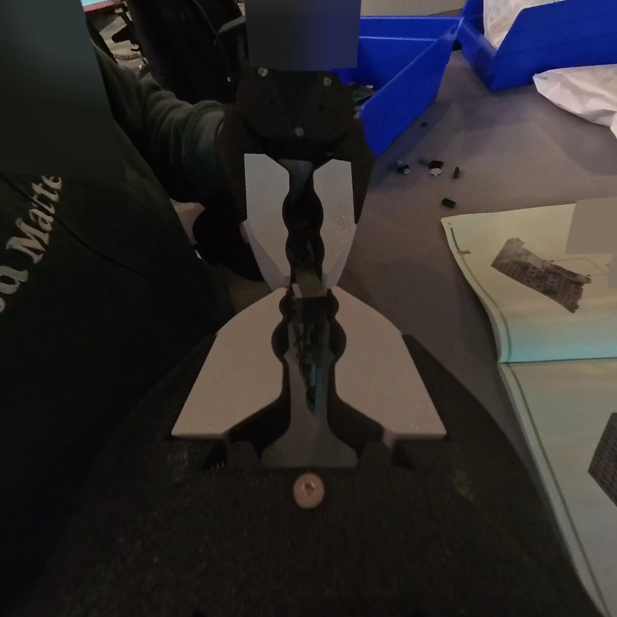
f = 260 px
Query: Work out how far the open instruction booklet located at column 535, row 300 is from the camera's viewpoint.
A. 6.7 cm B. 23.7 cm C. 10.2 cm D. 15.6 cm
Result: B.
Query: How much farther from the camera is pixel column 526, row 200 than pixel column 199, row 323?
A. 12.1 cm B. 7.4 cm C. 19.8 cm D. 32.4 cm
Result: B.
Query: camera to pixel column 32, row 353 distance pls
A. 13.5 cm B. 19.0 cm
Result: A.
